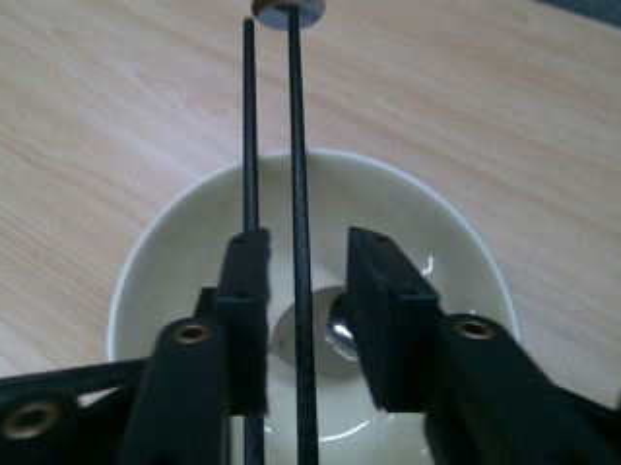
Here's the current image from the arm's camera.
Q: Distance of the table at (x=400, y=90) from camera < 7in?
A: no
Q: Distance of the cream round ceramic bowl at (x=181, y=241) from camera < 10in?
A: yes
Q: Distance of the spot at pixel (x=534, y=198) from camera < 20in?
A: yes
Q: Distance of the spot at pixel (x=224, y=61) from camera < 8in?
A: no
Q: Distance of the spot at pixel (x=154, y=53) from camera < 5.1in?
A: no
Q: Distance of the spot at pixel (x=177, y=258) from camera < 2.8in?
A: no
